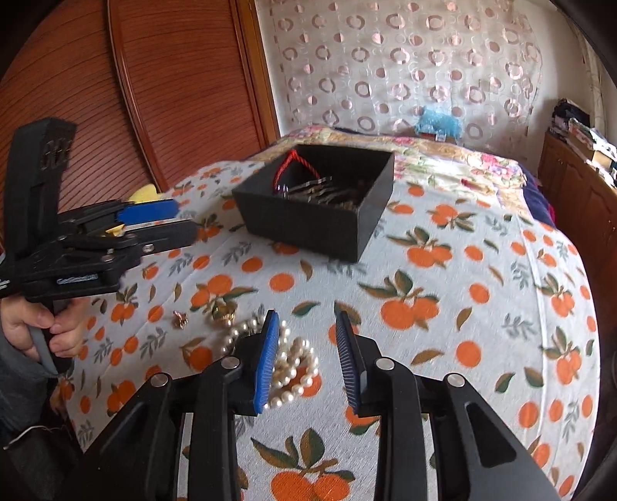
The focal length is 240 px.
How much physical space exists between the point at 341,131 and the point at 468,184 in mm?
834

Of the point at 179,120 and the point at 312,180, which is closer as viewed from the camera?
the point at 312,180

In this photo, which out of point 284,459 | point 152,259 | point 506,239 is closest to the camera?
point 284,459

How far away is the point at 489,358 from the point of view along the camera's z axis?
12.1cm

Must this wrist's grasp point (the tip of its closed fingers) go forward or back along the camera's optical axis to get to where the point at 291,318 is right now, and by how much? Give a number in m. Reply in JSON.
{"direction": "forward", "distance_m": 0.045}

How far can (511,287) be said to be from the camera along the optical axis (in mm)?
153

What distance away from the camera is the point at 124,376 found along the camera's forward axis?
147mm

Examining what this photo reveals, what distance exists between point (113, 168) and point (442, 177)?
4.268ft

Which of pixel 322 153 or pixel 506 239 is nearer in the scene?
pixel 506 239

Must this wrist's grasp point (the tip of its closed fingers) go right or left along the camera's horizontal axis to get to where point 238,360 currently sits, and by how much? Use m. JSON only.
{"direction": "left", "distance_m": 0.026}

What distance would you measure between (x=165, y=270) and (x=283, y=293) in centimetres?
15.0

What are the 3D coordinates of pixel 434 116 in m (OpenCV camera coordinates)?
(1.007, -1.138, 1.433)

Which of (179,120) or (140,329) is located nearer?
(140,329)

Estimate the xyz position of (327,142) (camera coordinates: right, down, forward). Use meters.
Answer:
(0.112, -0.659, 1.219)

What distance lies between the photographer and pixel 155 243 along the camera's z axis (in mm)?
129

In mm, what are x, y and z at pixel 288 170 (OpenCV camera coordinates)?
(-23, -109, 274)

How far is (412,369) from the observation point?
13.2 cm

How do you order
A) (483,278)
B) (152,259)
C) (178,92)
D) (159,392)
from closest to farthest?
1. (159,392)
2. (483,278)
3. (152,259)
4. (178,92)

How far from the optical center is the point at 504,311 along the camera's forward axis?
14.1cm

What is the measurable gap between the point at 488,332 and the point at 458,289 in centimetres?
4.6

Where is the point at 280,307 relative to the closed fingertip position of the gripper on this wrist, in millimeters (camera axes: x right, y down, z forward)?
(-22, 1, 54)

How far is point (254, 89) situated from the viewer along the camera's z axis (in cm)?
106.3

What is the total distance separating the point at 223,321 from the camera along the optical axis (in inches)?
6.96

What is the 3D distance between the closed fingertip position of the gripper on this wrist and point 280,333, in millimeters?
43

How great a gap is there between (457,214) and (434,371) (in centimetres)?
18.3

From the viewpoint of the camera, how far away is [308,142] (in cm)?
121.1

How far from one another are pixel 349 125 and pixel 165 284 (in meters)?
2.109
